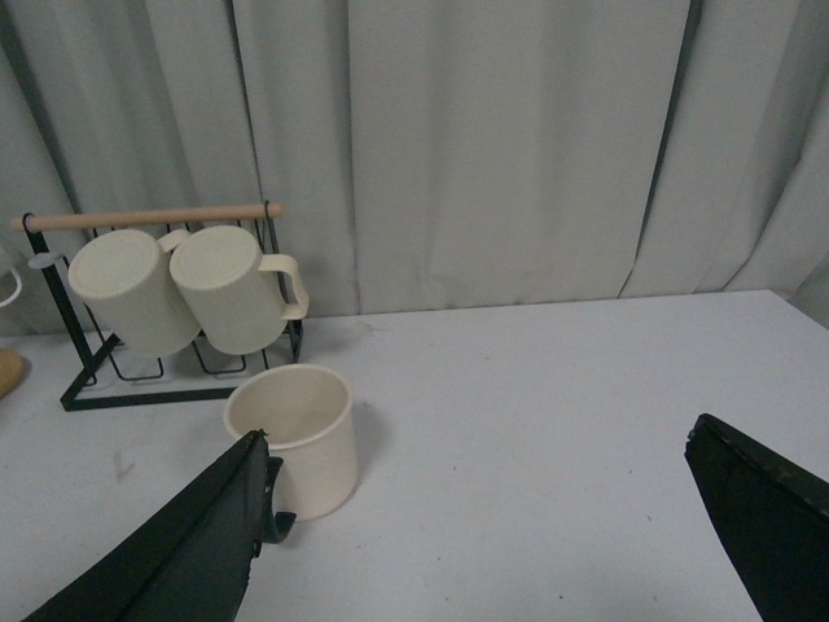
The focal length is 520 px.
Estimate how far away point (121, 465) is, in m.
0.442
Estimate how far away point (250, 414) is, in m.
0.396
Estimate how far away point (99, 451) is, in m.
0.458
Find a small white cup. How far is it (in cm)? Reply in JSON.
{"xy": [119, 272], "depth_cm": 41.0}
